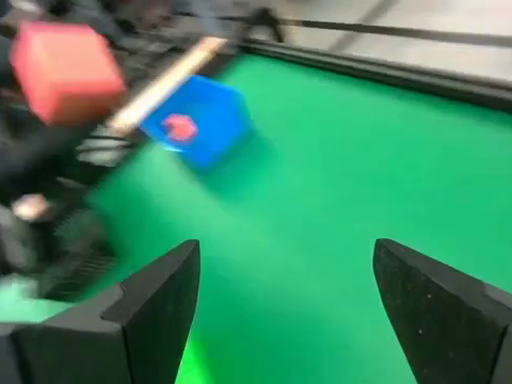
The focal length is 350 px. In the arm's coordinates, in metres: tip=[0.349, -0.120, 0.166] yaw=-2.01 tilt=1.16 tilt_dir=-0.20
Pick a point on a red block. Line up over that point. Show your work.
Red block: at (66, 70)
Going straight down, the gripper lands at: (395, 382)
Error right in the image: about -0.076 m
Error up in the image: about 0.085 m
Image right, in the arm's axes = (cos(yaw), sin(yaw)) = (cos(-2.01), sin(-2.01)) = (-0.425, -0.905)
Image up, in the arm's axes = (-sin(yaw), cos(yaw)) = (0.905, -0.425)
Move = error right * image right + error up * image up = -0.076 * (-0.425, -0.905) + 0.085 * (0.905, -0.425) = (0.109, 0.033) m
Target = tip + move = (0.349, -0.120) + (0.109, 0.033) = (0.458, -0.087) m
Length of the move = sqrt(0.109^2 + 0.033^2) = 0.114 m
Lined up already (within 0.02 m)? 0.114 >= 0.02, so no
